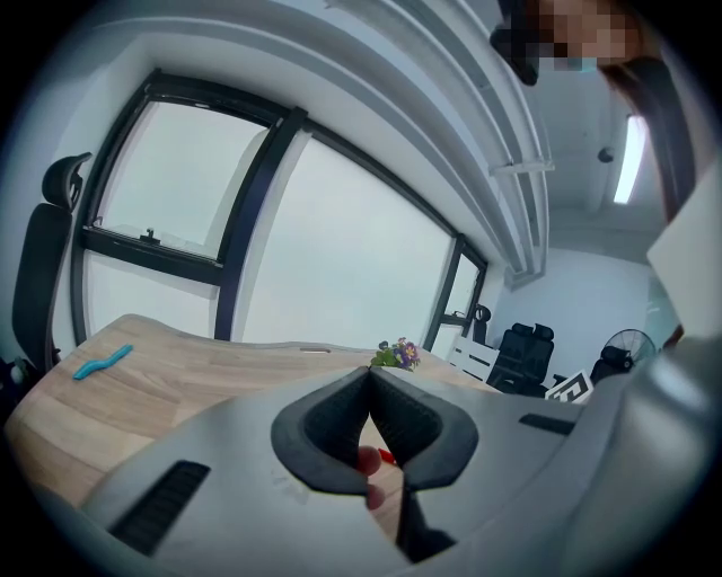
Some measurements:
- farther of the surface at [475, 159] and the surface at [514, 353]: surface at [514, 353]
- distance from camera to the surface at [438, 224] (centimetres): 139.8
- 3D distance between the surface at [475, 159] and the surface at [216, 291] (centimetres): 164.4
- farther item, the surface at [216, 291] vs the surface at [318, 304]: surface at [318, 304]
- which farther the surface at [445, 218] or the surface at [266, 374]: surface at [445, 218]
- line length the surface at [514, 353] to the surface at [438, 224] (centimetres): 206.4
